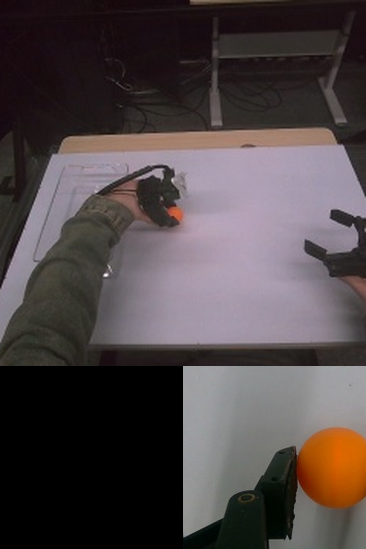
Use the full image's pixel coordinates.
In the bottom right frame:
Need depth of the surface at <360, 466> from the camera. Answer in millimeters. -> ~81 mm
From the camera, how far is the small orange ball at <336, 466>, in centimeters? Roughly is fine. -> ~8 cm
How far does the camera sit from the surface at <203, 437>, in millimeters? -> ~185 mm
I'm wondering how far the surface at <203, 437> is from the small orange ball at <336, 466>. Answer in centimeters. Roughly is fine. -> ~13 cm
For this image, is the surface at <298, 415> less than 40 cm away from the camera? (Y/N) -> Y
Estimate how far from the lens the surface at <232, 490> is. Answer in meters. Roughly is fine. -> ~0.18 m
